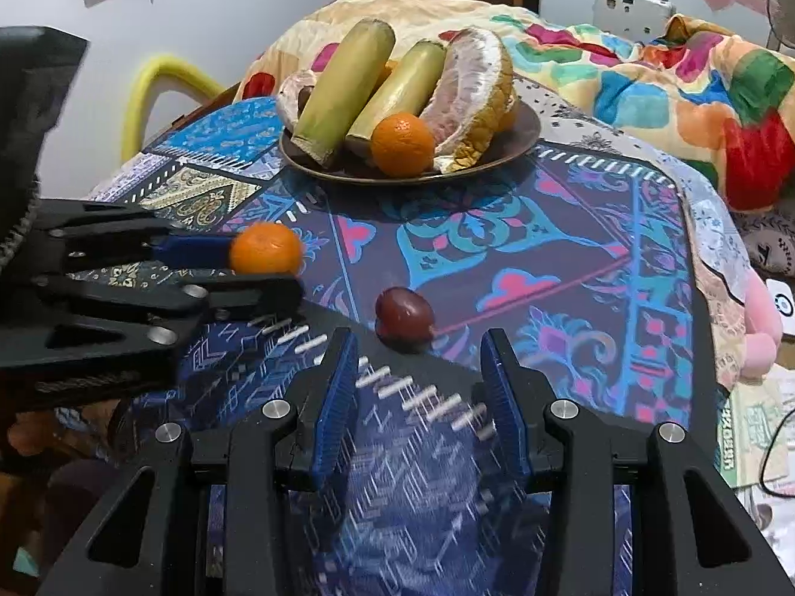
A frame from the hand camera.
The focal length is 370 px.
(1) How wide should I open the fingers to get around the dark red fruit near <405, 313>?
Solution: ~0.024 m
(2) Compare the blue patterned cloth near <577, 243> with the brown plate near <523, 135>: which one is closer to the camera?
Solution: the blue patterned cloth
